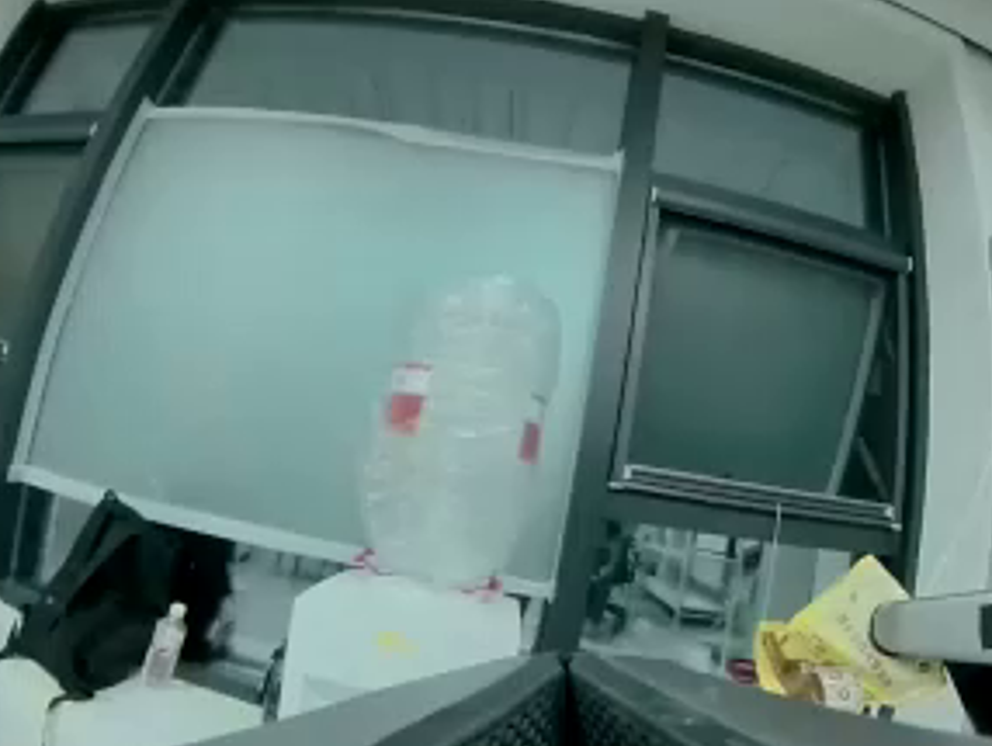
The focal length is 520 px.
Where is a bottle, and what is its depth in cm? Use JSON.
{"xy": [445, 487], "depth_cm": 71.3}
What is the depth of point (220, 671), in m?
1.205
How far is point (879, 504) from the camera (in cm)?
142.6
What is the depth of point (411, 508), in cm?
70.2
